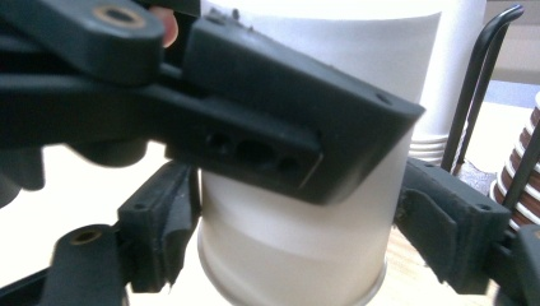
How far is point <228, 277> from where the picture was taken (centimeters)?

8.5 cm

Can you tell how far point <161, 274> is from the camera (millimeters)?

66 mm

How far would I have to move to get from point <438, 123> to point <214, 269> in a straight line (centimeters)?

16.6 cm

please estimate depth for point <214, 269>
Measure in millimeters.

89 mm

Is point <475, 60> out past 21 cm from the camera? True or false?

false

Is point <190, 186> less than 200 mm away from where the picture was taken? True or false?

true

